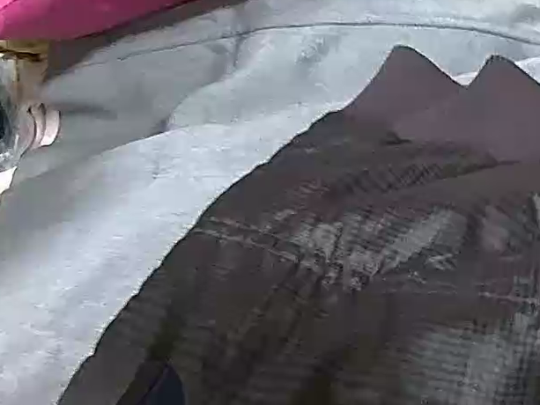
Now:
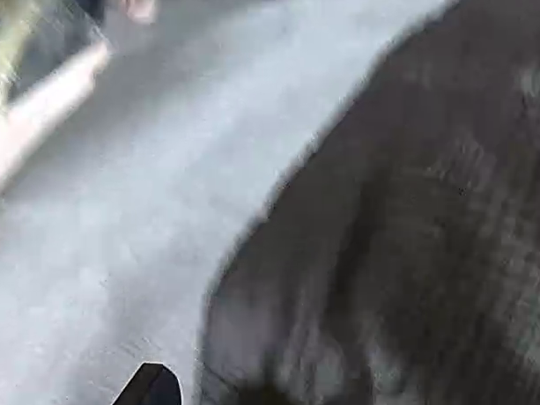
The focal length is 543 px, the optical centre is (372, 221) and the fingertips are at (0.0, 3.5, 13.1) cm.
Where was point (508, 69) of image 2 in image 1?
[292, 222]
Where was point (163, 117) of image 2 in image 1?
[51, 248]
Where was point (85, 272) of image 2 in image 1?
out of view
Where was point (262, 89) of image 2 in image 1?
[133, 224]
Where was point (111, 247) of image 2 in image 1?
[0, 371]
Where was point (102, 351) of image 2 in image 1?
out of view
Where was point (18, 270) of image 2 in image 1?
out of view
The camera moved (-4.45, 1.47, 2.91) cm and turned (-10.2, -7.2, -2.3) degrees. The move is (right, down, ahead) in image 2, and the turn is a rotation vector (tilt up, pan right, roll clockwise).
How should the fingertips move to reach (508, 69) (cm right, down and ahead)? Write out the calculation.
Same point in image 1: (292, 222)
Lens distortion: small
With the camera's turn undone = (292, 222) rotated by (10.2, 7.2, 2.3) degrees = (362, 123)
Parallax in x = 362 - 508 = -146 px
Pixels from centre = 362 - 372 = -10 px
Depth = (focal length × move right - pixels from centre × move ahead) / parallax = (543 × (-4.45) - (-10) × 2.91) / (-146) = (-2416.35 - (-29.1)) / (-146) = -2387.25 / (-146) = 16.4 cm
Right of the camera ≈ 4.3 cm
Down from the camera ≈ -4.9 cm
Offset = (right, down, depth) - fingertips = (4.3, -4.9, 16.4) - (0.0, 3.5, 13.1) = (4.3, -8.4, 3.3) cm
Would the fingertips close on that exact spot? no
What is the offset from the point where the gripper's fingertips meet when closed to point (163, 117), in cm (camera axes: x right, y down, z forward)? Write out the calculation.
Same point in image 1: (51, 248)
Lens distortion: too large to triangulate
Estimated depth ≈ 29.6 cm
Right of the camera ≈ -12.2 cm
Down from the camera ≈ -6.1 cm
Offset = (right, down, depth) - fingertips = (-12.2, -6.1, 29.6) - (0.0, 3.5, 13.1) = (-12.2, -9.6, 16.5) cm
Would the fingertips close on that exact spot? no
